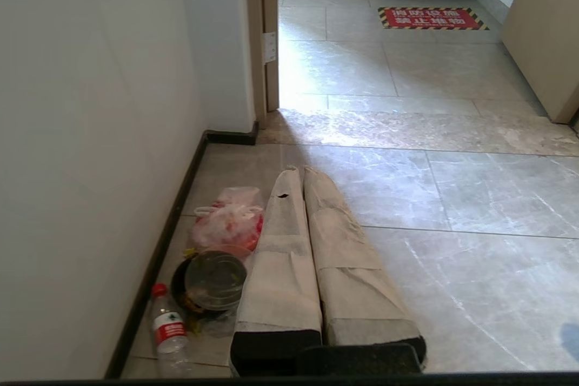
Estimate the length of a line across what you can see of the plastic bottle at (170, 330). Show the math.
Actual size ≈ 6.7 cm
Opposite edges: (152, 334), (184, 328)
Size in the image = √((184 - 152)² + (334 - 328)²) = 33 px
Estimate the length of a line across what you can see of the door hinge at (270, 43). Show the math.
Actual size ≈ 9.5 cm
Opposite edges: (270, 32), (270, 61)
Size in the image = 61 - 32 = 29 px
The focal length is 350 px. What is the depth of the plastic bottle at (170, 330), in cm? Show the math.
Distance = focal length × actual size / size in the image = 350 × 6.7 / 33 = 71.1 cm
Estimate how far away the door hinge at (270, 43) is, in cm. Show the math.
Distance = focal length × actual size / size in the image = 350 × 9.5 / 29 = 114.7 cm
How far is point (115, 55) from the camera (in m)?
0.655
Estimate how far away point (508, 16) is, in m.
1.795
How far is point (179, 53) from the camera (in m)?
0.964
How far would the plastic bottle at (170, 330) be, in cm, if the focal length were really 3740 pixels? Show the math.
Distance = focal length × actual size / size in the image = 3740 × 6.7 / 33 = 759.3 cm
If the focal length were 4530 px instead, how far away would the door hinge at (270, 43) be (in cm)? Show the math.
Distance = focal length × actual size / size in the image = 4530 × 9.5 / 29 = 1484.0 cm
